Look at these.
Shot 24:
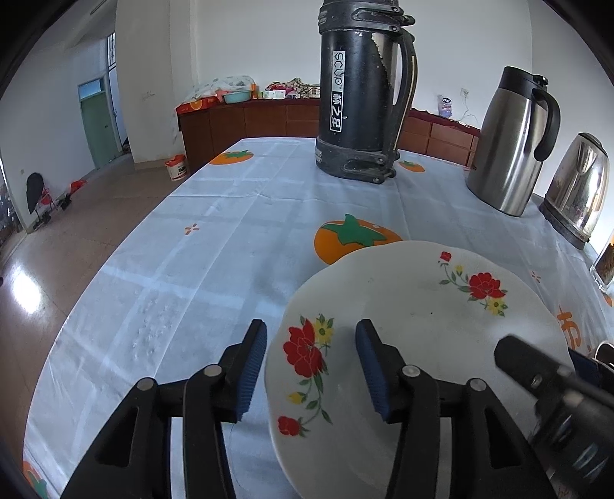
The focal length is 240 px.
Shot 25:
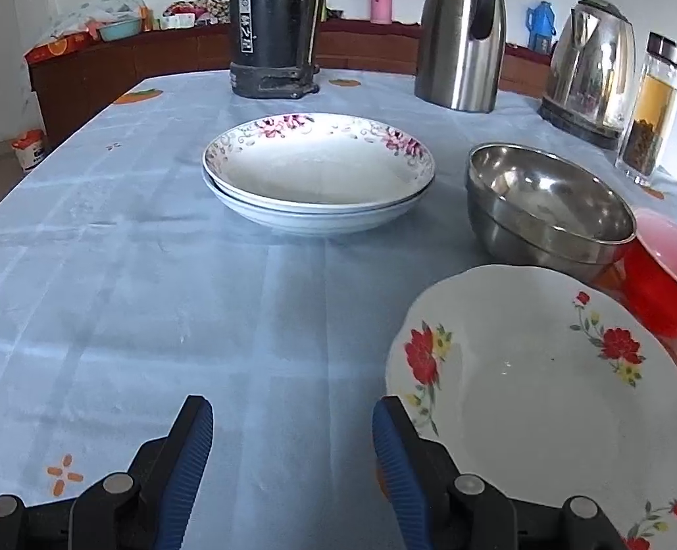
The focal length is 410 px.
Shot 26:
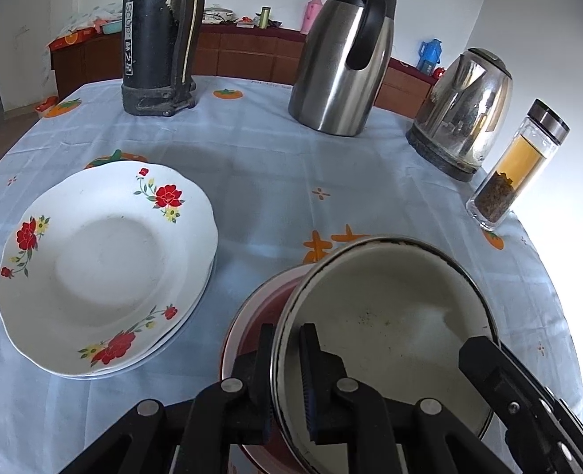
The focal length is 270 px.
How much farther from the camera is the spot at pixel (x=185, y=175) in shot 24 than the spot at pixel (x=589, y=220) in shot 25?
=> 211.0cm
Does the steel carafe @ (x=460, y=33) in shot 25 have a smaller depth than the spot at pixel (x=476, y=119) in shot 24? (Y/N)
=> Y
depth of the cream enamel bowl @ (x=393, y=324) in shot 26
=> 12.4cm
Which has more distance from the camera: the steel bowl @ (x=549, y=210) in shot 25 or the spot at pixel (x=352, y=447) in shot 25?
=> the steel bowl @ (x=549, y=210) in shot 25
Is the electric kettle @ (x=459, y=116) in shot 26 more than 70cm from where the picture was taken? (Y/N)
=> N
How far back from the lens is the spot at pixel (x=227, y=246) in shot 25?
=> 25.8cm
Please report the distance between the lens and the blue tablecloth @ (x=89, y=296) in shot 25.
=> 21.5cm
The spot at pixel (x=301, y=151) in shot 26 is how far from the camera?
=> 34.0cm
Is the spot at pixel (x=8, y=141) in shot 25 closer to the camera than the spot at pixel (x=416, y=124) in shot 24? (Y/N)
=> N
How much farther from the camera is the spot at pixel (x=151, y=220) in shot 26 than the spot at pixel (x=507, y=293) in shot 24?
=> 7.2cm
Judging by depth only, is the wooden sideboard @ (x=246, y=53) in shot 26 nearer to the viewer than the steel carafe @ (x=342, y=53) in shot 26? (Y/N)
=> N
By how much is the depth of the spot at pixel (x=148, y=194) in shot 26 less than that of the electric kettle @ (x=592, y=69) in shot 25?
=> 29.5cm
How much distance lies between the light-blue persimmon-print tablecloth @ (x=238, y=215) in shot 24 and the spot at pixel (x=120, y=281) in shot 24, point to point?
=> 15.0cm
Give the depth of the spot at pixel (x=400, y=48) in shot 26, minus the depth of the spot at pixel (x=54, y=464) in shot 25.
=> 169.4cm
